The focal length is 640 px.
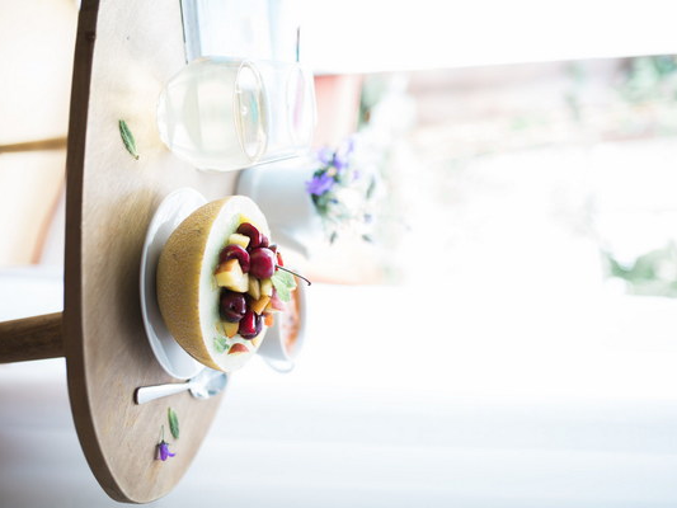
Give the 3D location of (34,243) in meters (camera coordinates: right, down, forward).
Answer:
(-0.69, -0.02, 1.45)

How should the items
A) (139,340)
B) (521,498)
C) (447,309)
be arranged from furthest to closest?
1. (447,309)
2. (521,498)
3. (139,340)

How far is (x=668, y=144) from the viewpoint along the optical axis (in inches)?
75.3

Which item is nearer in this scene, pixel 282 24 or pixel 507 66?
pixel 282 24

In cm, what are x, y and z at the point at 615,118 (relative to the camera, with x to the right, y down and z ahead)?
(91, -44, 209)

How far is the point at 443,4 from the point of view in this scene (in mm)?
1311

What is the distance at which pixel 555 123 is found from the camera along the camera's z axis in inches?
85.2

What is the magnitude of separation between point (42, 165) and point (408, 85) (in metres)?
1.41

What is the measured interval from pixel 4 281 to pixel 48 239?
0.15 metres

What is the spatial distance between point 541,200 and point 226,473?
1.25 m

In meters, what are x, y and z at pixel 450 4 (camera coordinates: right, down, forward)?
(0.23, -0.51, 1.31)

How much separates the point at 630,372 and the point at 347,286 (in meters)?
0.57

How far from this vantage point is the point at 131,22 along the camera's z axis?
0.76 meters

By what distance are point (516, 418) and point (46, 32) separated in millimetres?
1243

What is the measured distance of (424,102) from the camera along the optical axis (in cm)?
242

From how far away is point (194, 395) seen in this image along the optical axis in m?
0.96

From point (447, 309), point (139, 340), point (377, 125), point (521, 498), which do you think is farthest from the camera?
point (377, 125)

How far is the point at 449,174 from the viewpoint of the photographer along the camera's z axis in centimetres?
216

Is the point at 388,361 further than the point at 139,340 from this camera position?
Yes

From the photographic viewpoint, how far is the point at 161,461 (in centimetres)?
86

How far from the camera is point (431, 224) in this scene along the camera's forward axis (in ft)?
6.42

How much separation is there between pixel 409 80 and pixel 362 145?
1242mm

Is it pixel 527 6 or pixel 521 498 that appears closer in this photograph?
pixel 521 498
